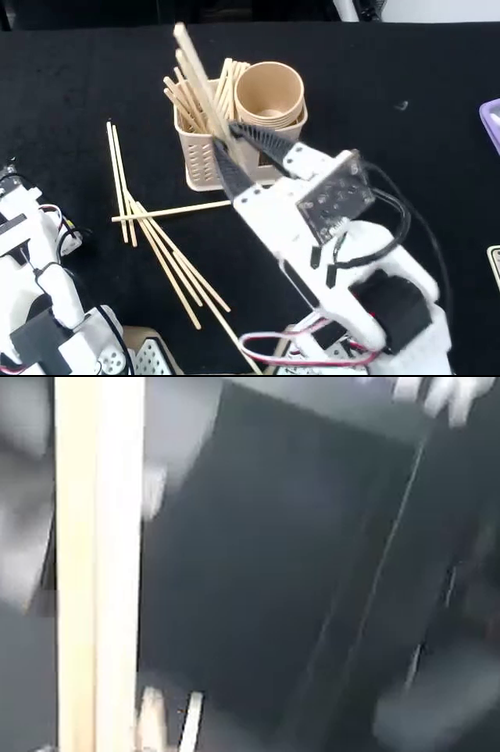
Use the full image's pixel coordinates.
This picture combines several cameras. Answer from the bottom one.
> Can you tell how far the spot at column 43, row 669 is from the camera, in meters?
0.564 m
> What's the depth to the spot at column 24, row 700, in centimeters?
52.8 cm
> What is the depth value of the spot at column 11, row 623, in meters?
0.602 m
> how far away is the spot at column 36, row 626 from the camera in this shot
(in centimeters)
60.7 cm
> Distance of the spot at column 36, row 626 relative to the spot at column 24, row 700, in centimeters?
9.2 cm
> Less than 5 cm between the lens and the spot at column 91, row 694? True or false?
false
